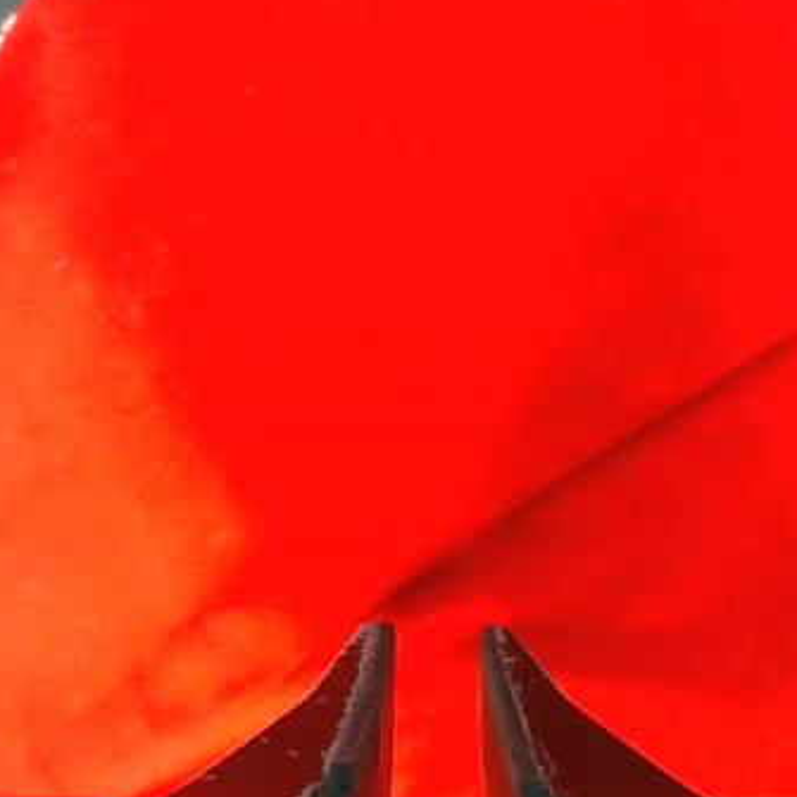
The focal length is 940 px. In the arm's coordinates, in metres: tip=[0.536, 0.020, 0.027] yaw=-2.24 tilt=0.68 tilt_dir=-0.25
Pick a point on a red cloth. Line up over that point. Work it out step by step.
Red cloth: at (629, 305)
Spot straight below the gripper: (451, 631)
Offset right in the picture ≈ 0.027 m
Offset up in the picture ≈ 0.053 m
Picture right, in the arm's axes = (cos(yaw), sin(yaw)) = (cos(-2.24), sin(-2.24)) = (-0.620, -0.784)
Picture up, in the arm's axes = (-sin(yaw), cos(yaw)) = (0.784, -0.620)
Move = offset right · picture right + offset up · picture up = 0.027 · (-0.620, -0.784) + 0.053 · (0.784, -0.620) = (0.025, -0.054) m
Target = tip + move = (0.536, 0.020) + (0.025, -0.054) = (0.561, -0.034) m
Length of the move = √(0.025² + (-0.054)²) = 0.060 m
Lined up to begin with (within 0.02 m)? 0.060 ≥ 0.02, so no
